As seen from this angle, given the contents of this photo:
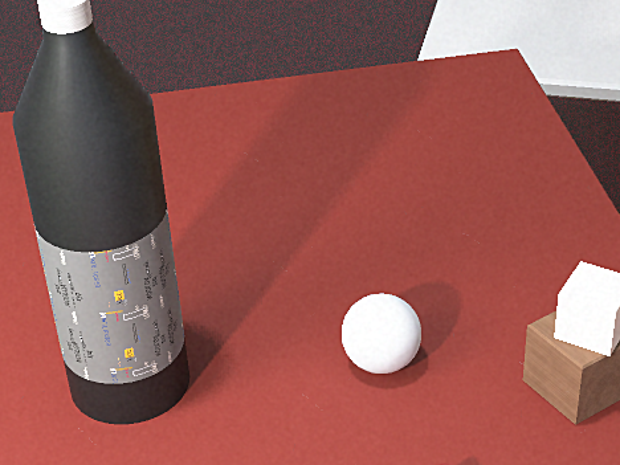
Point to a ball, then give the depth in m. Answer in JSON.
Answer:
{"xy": [380, 333], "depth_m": 0.909}

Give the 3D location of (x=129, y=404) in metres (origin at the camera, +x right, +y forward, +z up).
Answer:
(-0.127, 0.904, -0.121)

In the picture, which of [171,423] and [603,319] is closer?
[603,319]

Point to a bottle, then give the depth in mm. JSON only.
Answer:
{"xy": [101, 219], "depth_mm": 807}

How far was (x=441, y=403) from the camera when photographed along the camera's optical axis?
91.9 cm

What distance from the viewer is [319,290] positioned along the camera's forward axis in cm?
102.5

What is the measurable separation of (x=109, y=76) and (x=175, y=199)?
1.182ft

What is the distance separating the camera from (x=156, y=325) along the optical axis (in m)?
0.88

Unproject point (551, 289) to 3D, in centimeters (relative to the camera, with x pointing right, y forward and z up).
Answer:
(18.9, 101.4, -4.5)

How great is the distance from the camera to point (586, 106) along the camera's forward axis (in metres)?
2.71

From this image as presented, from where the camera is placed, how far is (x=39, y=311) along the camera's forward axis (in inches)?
40.09

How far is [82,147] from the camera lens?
775 mm

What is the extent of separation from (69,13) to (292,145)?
46.0 cm

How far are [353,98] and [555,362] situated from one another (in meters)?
0.45

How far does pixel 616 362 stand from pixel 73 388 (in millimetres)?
380

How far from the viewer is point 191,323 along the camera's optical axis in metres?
1.00

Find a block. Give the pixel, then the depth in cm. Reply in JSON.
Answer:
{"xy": [579, 370], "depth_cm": 86.7}

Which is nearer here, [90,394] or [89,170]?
[89,170]

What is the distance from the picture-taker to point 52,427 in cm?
91.6

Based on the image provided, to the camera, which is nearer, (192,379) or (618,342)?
(618,342)
